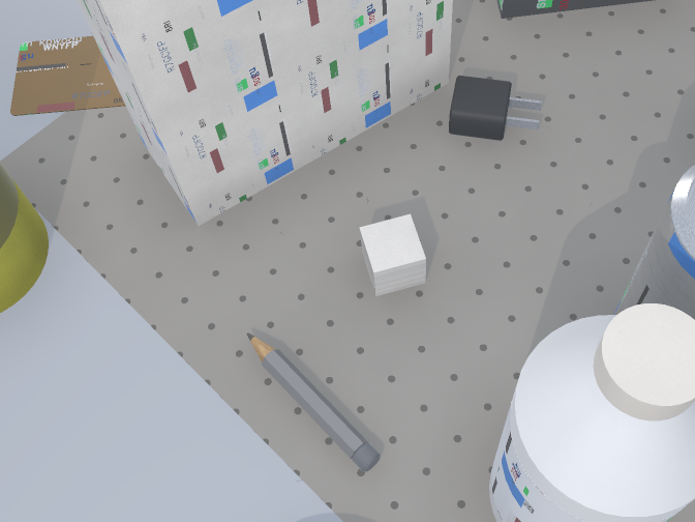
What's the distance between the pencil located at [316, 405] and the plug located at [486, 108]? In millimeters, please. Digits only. 177
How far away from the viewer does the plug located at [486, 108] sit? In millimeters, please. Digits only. 455
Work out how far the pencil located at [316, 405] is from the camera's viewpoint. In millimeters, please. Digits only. 399
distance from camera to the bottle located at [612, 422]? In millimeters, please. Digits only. 254
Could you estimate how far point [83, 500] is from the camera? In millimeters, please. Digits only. 397
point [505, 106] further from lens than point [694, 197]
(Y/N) Y
